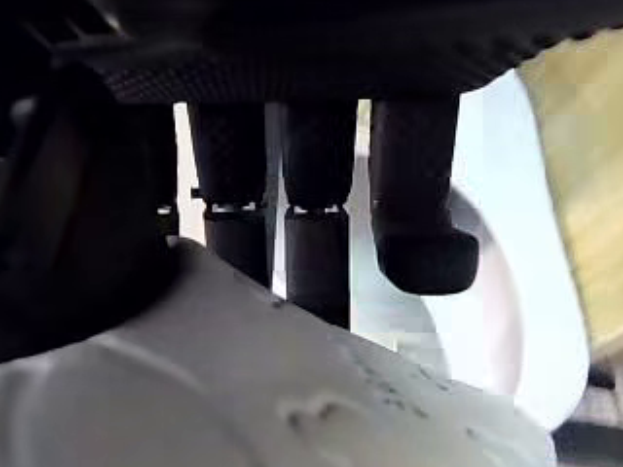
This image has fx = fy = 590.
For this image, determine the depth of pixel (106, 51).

2.4 inches

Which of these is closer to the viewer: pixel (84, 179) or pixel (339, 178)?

pixel (84, 179)

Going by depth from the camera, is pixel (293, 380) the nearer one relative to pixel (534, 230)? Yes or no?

yes

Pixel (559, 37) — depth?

2.7 inches

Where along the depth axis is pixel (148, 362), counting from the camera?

2.6 inches

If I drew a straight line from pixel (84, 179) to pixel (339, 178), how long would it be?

3.5 inches

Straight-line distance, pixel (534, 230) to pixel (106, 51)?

11.5 inches

